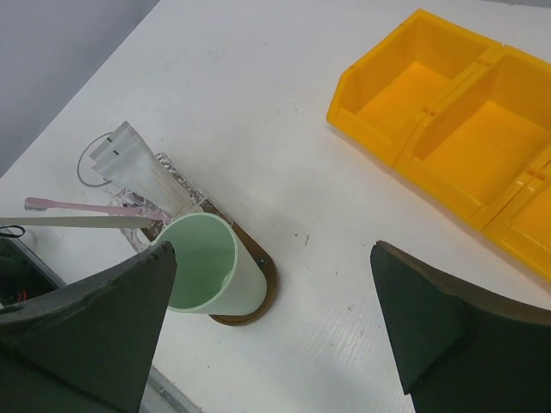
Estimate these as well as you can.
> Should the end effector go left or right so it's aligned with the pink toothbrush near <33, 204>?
left
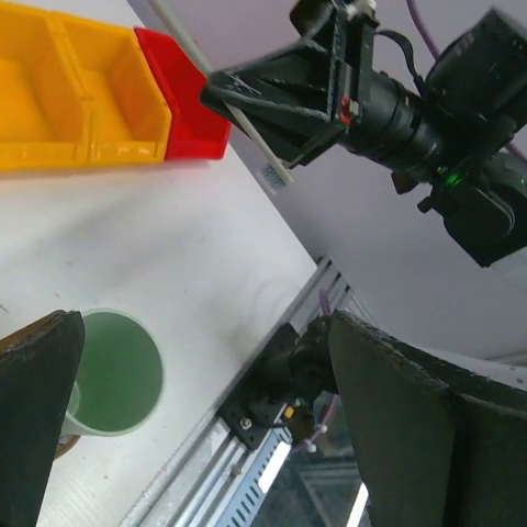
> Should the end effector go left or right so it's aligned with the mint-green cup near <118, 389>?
left
